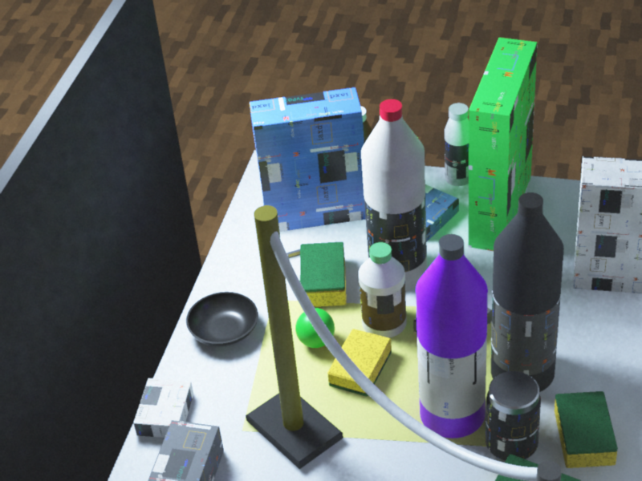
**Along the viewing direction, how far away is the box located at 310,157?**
I'd estimate 1.94 m.

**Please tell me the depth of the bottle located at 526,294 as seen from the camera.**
It's about 1.62 m away.

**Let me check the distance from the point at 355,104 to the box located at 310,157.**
I'd say 0.11 m.

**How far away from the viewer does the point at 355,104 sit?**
Approximately 1.91 m.

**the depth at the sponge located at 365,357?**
Close to 1.78 m.

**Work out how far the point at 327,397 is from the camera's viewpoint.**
Depth: 1.77 m.

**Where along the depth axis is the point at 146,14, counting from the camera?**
About 2.03 m from the camera.

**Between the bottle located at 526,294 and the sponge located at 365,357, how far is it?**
Roughly 0.27 m.

